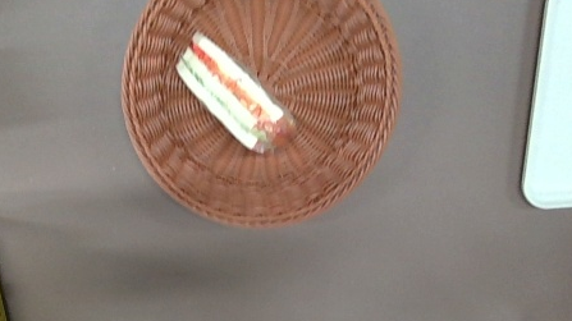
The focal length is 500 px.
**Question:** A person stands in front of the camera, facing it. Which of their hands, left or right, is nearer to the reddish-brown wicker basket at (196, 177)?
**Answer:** right

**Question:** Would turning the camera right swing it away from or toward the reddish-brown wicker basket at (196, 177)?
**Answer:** away from

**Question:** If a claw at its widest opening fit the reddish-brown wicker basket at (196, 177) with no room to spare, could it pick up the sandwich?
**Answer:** yes

